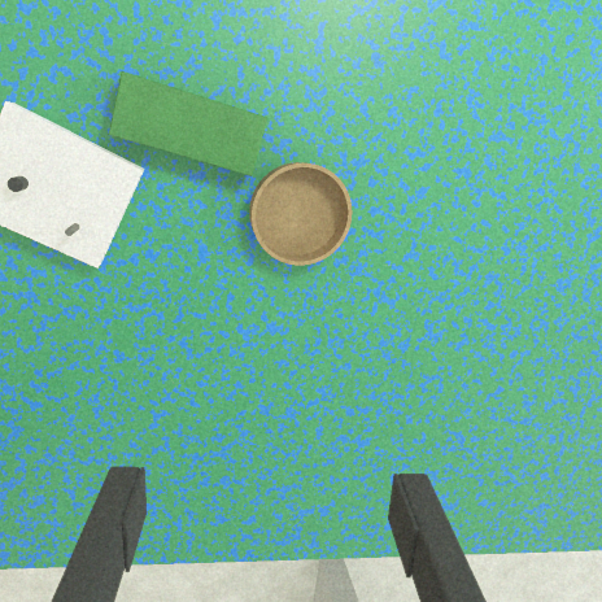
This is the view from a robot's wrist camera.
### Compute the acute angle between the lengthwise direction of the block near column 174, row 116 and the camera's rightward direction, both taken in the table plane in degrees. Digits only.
18

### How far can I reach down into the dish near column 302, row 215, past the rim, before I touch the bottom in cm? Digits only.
2.0

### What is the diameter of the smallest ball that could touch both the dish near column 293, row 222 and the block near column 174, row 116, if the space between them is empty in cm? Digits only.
1.0

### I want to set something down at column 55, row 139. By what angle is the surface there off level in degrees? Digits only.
0

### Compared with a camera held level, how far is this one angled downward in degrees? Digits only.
69

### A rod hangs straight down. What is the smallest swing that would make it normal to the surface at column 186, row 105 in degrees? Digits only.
0

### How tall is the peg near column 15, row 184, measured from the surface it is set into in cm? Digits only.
1.3

